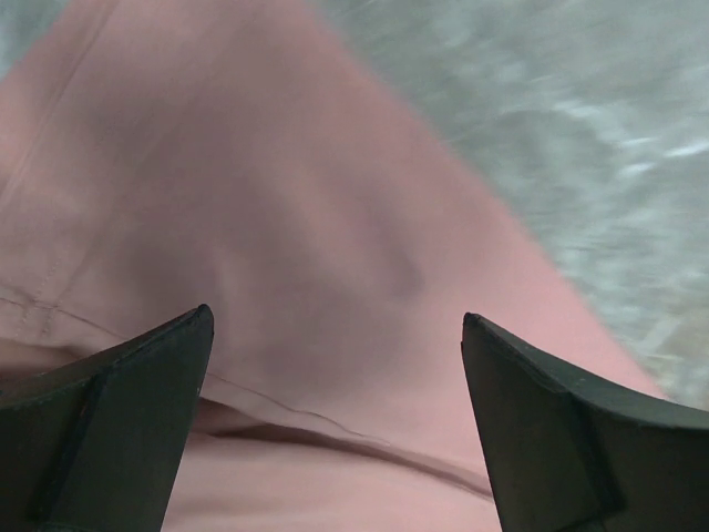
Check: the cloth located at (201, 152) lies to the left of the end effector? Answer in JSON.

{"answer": true}

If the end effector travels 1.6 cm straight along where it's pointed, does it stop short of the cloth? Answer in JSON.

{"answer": true}

